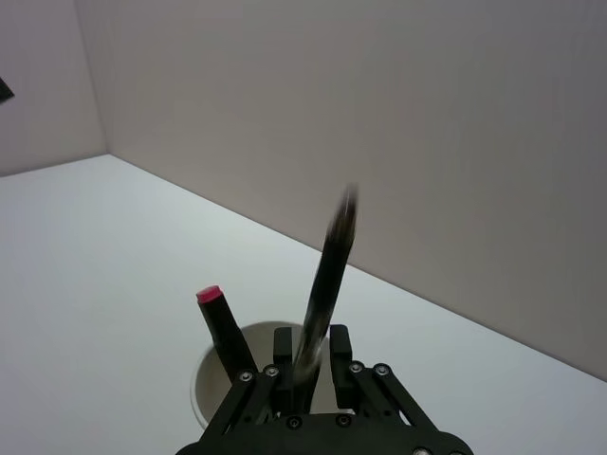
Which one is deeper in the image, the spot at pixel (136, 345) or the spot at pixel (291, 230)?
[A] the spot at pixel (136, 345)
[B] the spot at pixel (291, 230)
[B] the spot at pixel (291, 230)
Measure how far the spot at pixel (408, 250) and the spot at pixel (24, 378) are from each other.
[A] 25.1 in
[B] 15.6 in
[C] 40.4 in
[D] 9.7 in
[B] 15.6 in
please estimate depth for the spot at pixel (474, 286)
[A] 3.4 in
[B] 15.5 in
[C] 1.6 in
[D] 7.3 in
[B] 15.5 in
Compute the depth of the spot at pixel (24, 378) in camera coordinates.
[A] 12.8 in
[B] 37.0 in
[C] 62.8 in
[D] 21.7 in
[A] 12.8 in
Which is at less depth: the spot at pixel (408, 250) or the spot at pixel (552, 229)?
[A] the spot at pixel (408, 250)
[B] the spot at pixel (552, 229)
[B] the spot at pixel (552, 229)
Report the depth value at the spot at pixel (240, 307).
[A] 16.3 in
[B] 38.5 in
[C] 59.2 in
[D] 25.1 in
[A] 16.3 in
